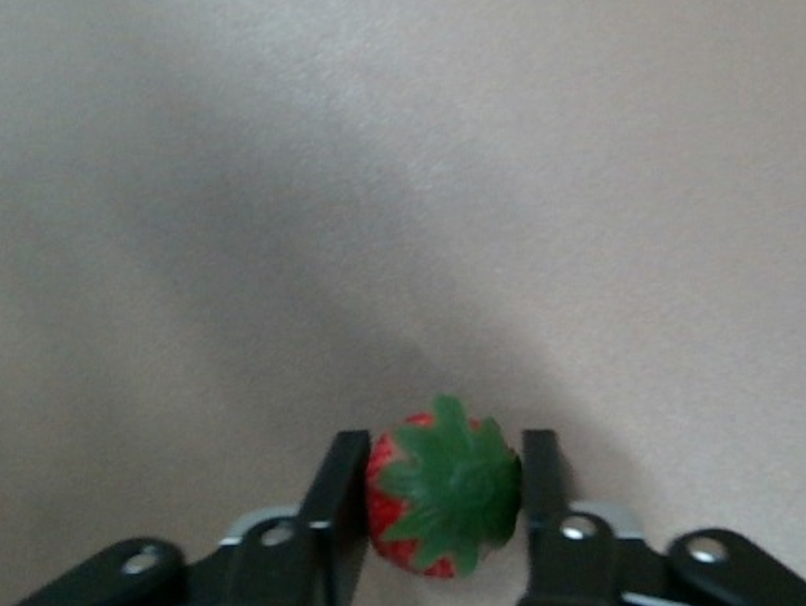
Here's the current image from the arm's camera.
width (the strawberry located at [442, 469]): 3 cm
